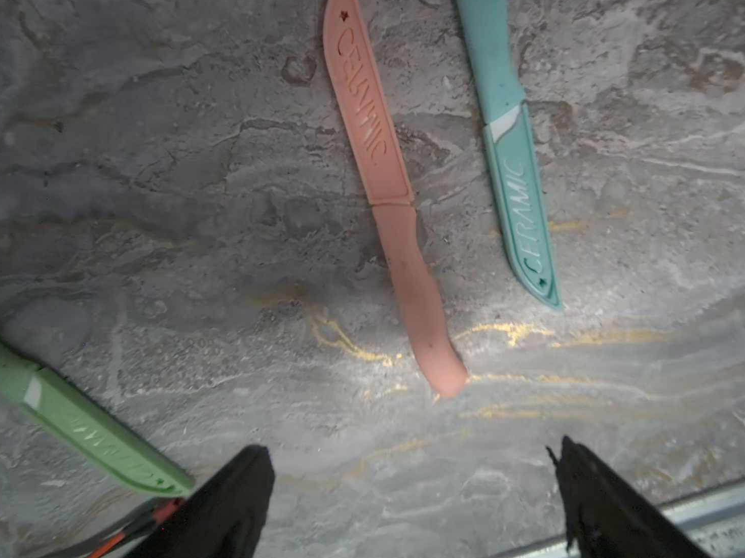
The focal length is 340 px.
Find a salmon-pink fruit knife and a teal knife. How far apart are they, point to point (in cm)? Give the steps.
Salmon-pink fruit knife: at (350, 60), depth ≈ 13.8 cm
Teal knife: at (503, 111), depth ≈ 14.0 cm
Gap across the image ≈ 6.5 cm
Depth gap = 14.0 - 13.8 = 0.2 cm
Distance = √(gap across the image² + depth gap²) = √(6.5² + 0.2²) = 6.5 cm
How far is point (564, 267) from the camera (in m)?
0.160
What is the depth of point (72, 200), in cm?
15.0
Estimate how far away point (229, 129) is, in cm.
14.6
